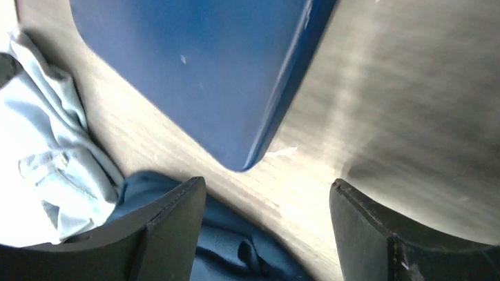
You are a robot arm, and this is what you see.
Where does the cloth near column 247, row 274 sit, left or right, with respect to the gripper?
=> I'd say left.
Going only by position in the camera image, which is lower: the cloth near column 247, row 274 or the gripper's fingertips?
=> In the camera image, the cloth near column 247, row 274 appears lower than the gripper's fingertips.
